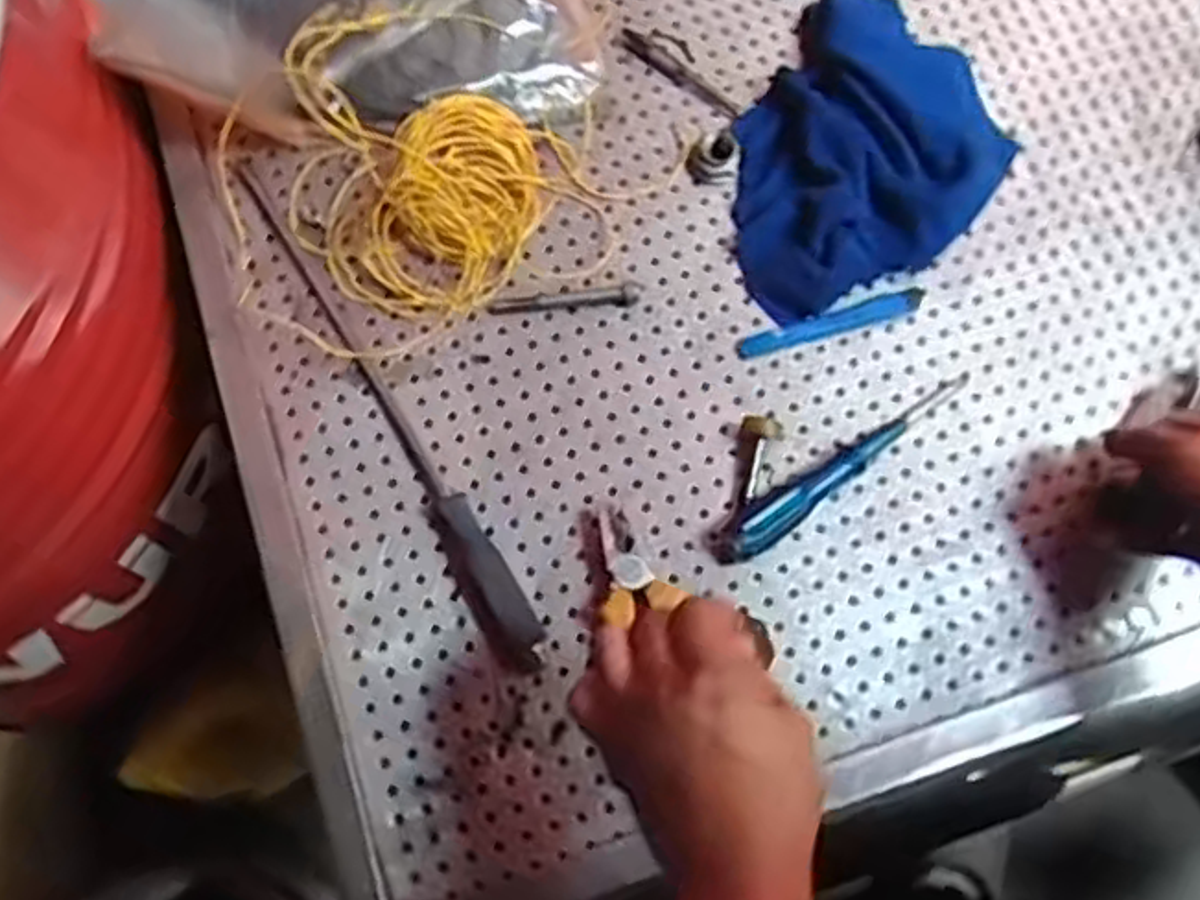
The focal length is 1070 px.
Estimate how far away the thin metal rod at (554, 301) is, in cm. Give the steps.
Opposite edges: (486, 309), (641, 293)
Real span across the view ≈ 10.4 cm
Span in pixels = √((641 - 486)² + (309 - 293)²) = 156 px
Distance from the camera = focal length · real span / span in pixels = 1070 · 10.4 / 156 = 71.3 cm
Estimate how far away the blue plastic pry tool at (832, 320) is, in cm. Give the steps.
Opposite edges: (737, 351), (924, 296)
Real span across the view ≈ 12.8 cm
Span in pixels = √((924 - 737)² + (351 - 296)²) = 195 px
Distance from the camera = focal length · real span / span in pixels = 1070 · 12.8 / 195 = 70.2 cm
